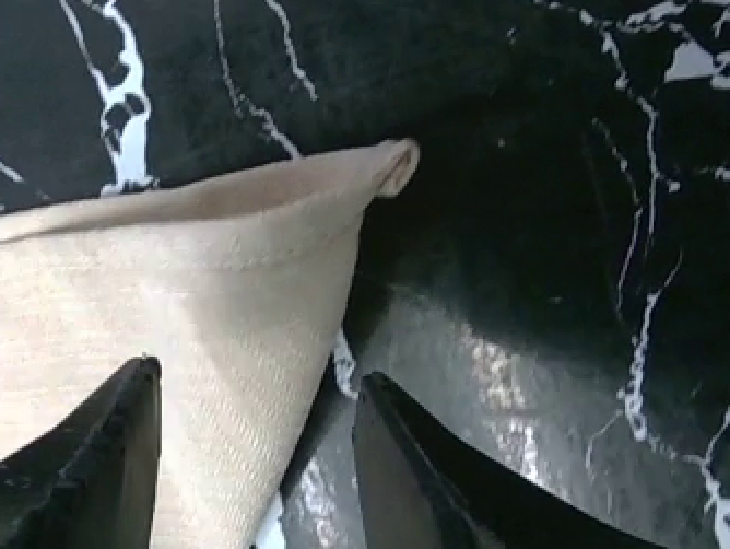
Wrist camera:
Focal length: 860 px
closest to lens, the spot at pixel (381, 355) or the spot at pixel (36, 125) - the spot at pixel (381, 355)
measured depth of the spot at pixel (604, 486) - 165 millimeters
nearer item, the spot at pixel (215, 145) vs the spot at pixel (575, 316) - the spot at pixel (575, 316)
